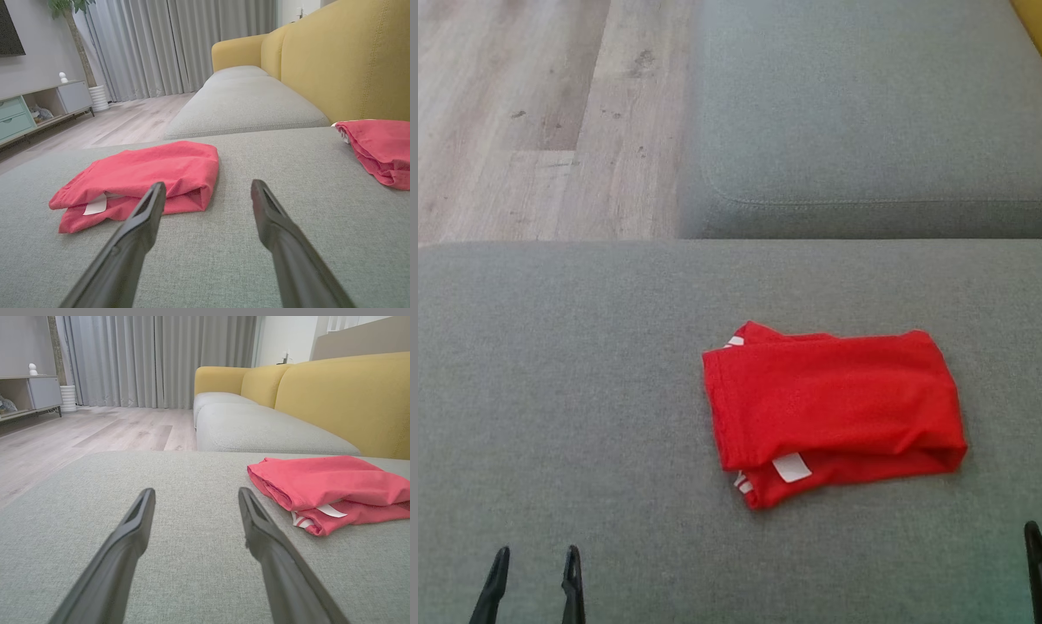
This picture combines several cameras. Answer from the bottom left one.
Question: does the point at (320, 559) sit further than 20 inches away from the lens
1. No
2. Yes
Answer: 1. No

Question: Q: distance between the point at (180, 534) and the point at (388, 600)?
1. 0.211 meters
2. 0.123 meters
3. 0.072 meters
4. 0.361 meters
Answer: 1. 0.211 meters

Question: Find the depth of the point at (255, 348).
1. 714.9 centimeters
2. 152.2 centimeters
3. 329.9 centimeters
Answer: 3. 329.9 centimeters

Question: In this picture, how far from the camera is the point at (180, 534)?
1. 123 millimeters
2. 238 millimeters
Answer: 2. 238 millimeters

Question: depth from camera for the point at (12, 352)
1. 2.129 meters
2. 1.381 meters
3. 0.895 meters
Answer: 1. 2.129 meters

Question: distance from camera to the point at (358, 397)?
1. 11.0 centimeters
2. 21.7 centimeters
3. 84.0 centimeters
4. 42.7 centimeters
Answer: 3. 84.0 centimeters

